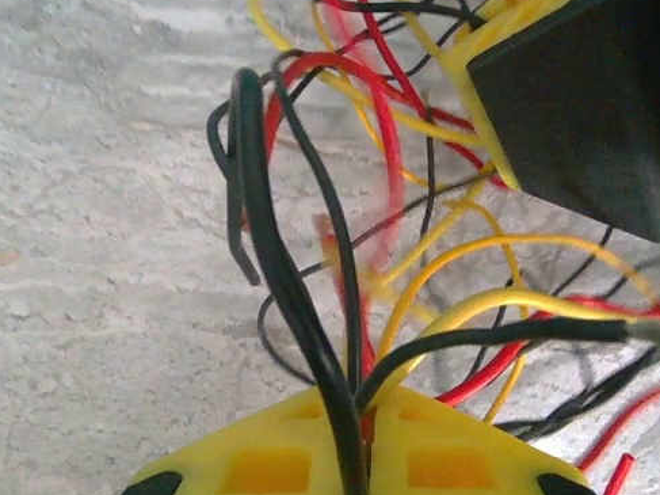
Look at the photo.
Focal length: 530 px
How far does the marbled grey bench at (60,232) lie from the point of view of this shot, in cm? No need to be exact. Format: JSON
=> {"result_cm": 15}
Camera-to-point at (584,224) range, in cm? No need to be exact. Format: JSON
=> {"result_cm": 18}
distance camera the point at (41,63)
Answer in cm. No need to be exact. Format: JSON
=> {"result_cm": 15}
how far the point at (29,56) from the marbled grey bench at (60,232)
Answer in cm. No need to be exact. Format: JSON
=> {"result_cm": 5}
What's the distance to the point at (535,193) from the camera position, in cm? No need to be exact. Format: JSON
=> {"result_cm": 12}
How far are the point at (180,139) and the point at (41,63) from each other, in cm? No need to be exact. Format: JSON
=> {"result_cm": 4}
How far does the point at (180,139) lie from the point of view of this shot, in cm? No need to be exact. Format: JSON
=> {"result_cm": 16}
From where this photo was taken, how far away is the point at (554,398), in cm? No need to be exact. Format: JSON
=> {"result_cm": 17}
